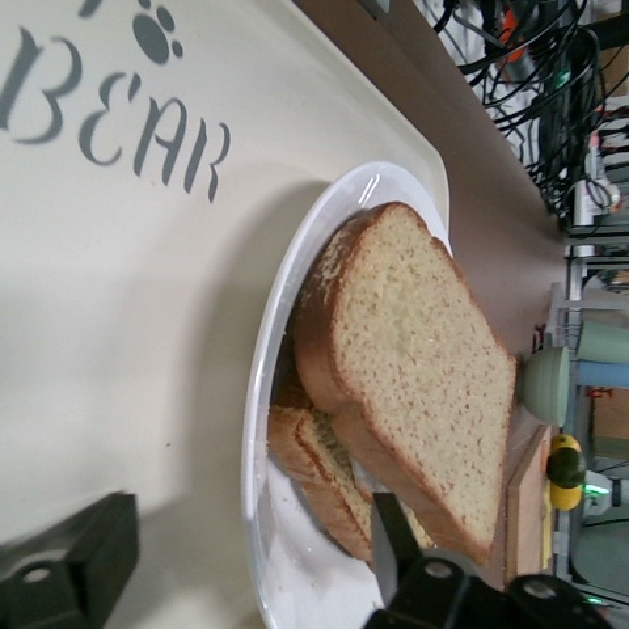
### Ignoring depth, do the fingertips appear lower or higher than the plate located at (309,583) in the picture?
higher

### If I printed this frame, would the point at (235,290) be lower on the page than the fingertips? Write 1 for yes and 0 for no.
0

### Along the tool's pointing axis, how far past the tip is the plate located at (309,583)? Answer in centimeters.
4.2

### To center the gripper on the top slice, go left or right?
right

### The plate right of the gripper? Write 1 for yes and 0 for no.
1

